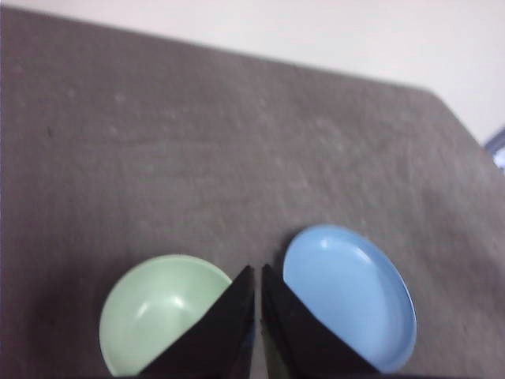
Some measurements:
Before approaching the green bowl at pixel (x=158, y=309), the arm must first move 10.6cm left and 18.0cm down.
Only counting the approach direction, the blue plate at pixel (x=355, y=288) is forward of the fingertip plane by 31.9cm.
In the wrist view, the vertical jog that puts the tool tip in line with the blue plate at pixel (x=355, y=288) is 23.5cm down.
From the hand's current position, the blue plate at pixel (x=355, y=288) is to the right.
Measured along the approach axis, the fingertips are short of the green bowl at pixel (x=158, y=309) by 20.5cm.
